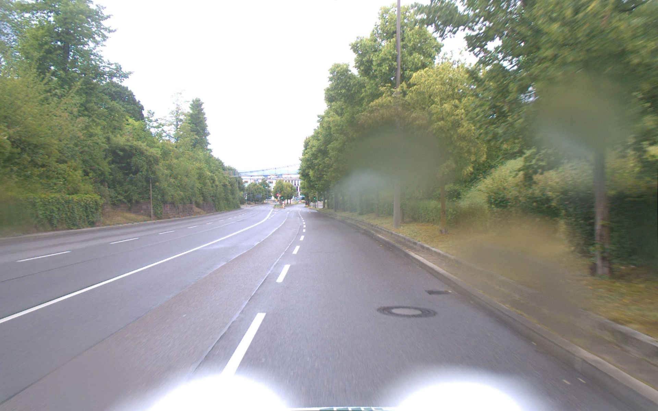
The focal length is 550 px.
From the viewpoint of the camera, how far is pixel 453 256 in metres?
12.4

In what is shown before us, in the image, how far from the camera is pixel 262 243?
20.7 m

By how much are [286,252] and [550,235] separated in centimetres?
785

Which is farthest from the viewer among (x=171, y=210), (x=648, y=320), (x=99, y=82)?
(x=171, y=210)

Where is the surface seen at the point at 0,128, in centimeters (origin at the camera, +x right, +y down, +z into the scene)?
(-1251, -262, 2072)

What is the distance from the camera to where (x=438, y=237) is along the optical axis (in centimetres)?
1740

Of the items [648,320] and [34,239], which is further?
[34,239]

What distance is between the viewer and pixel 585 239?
970 centimetres

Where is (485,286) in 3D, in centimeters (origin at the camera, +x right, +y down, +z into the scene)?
(256, 136, 935)

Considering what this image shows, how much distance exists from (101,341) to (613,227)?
7.66 m

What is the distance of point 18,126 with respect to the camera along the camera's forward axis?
2372 cm

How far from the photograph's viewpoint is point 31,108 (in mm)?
22342

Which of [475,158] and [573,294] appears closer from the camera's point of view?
[573,294]

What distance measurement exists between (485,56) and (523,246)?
211 inches

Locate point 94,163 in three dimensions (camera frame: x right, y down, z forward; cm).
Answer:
(-1404, -214, 3234)

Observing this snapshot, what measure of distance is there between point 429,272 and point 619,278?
195 inches

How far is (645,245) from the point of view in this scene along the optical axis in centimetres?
798

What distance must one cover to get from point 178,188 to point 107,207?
39.8 ft

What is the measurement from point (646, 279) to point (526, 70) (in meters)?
3.19

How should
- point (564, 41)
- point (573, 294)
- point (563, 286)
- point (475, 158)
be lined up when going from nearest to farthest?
point (564, 41)
point (573, 294)
point (563, 286)
point (475, 158)

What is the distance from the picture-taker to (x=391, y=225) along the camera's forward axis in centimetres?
2725

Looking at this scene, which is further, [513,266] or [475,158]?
[475,158]

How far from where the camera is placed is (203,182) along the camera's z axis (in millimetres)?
65311
